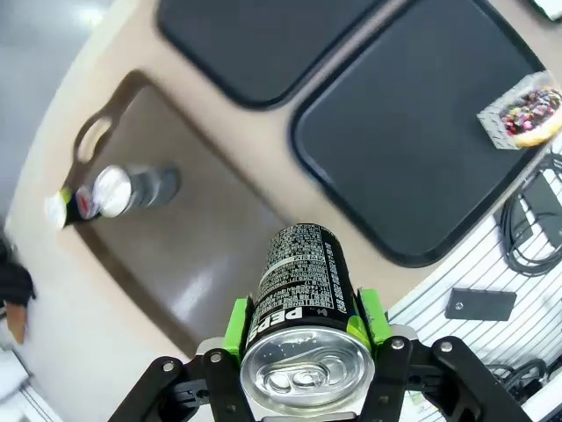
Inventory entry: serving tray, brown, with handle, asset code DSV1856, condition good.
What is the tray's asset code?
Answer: The tray's asset code is DSV1856.
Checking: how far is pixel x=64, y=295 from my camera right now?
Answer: 550 millimeters.
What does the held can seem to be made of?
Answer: Metal
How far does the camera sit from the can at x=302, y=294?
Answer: 122 millimeters.
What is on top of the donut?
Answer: Colorful sprinkles
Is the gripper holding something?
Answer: Yes, the gripper is holding a can.
